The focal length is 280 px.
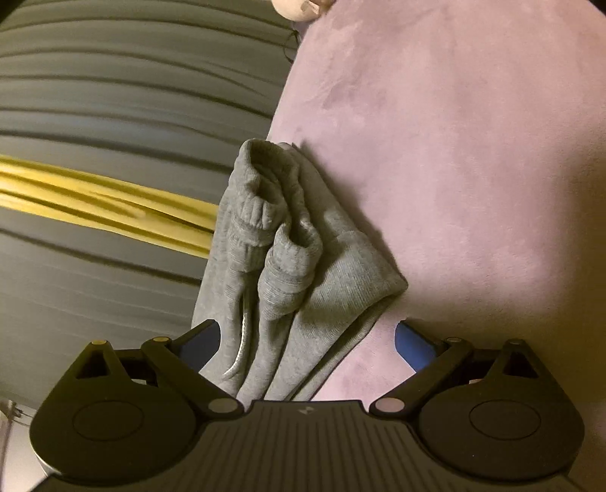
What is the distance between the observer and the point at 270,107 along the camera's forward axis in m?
1.013

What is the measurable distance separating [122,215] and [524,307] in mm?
1272

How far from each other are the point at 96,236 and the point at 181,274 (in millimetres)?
448

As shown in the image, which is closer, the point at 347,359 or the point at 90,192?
the point at 347,359

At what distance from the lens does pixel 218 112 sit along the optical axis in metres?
0.957

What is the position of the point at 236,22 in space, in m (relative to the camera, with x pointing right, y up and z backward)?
(-0.296, 0.941, -0.800)

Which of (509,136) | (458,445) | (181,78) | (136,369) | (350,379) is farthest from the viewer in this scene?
(181,78)

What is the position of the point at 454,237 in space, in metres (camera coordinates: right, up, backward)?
(0.075, 0.010, -0.132)

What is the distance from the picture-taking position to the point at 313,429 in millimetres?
50

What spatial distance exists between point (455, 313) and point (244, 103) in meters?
1.116

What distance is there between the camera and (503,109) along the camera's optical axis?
105mm

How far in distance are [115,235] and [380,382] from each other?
1.250 metres

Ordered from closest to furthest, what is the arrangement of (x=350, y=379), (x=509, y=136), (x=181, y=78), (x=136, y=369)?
(x=136, y=369)
(x=509, y=136)
(x=350, y=379)
(x=181, y=78)

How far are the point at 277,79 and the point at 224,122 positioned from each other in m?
0.278

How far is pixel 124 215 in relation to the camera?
99.0 cm

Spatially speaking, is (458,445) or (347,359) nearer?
(458,445)

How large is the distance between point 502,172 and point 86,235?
1.384 m

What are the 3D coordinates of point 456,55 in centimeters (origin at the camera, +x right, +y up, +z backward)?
(9.7, 13.4, -13.1)

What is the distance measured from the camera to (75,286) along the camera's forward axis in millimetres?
1004

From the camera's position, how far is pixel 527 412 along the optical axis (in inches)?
1.71

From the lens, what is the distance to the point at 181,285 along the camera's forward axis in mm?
1219

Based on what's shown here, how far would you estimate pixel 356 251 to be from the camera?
0.548 feet
